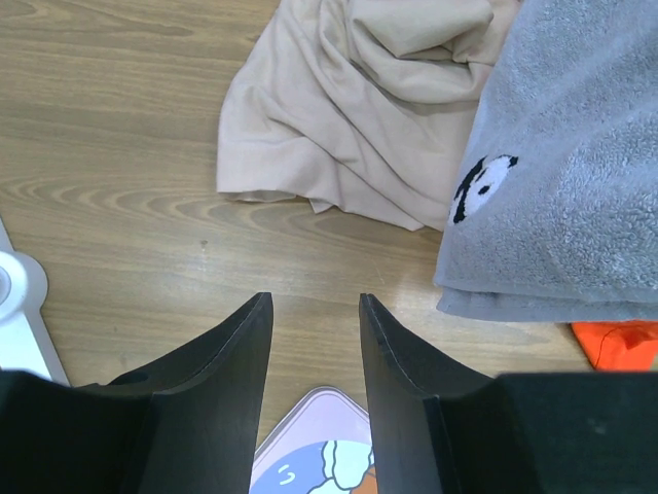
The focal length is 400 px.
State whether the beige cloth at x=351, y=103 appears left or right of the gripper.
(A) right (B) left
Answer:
A
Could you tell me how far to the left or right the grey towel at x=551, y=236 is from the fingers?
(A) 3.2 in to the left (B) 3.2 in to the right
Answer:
B
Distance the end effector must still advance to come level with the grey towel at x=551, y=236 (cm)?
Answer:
1.0 cm.
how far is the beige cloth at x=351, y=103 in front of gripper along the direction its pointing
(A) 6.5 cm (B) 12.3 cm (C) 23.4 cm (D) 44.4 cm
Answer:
C
